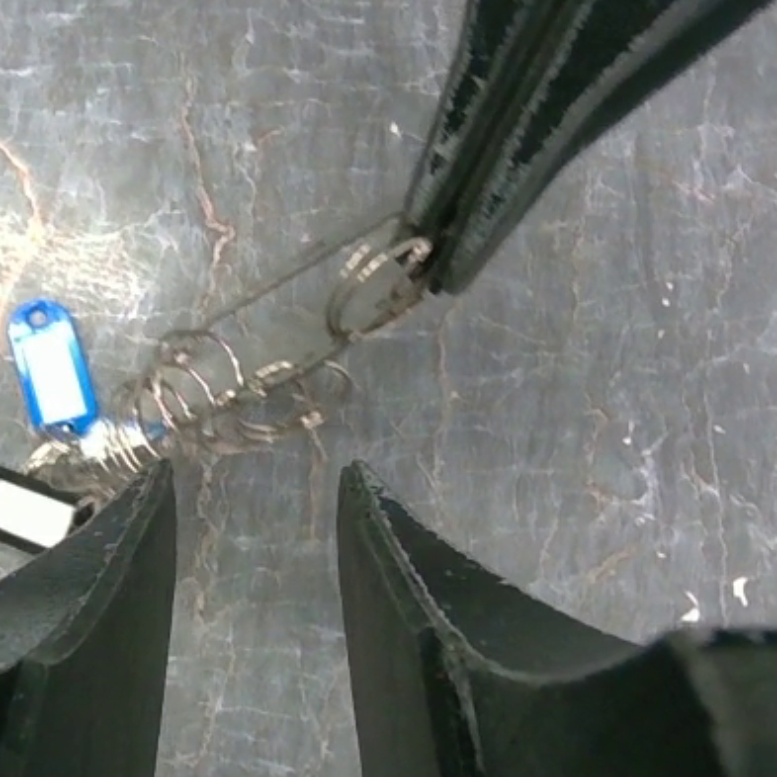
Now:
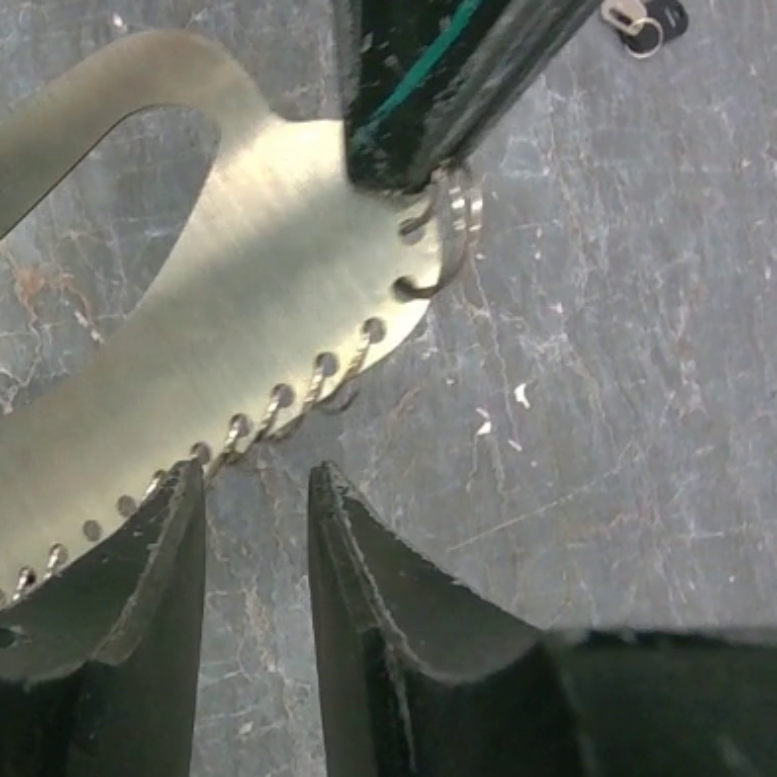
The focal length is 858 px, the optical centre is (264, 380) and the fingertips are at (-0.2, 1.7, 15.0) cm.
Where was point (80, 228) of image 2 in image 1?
[314, 313]
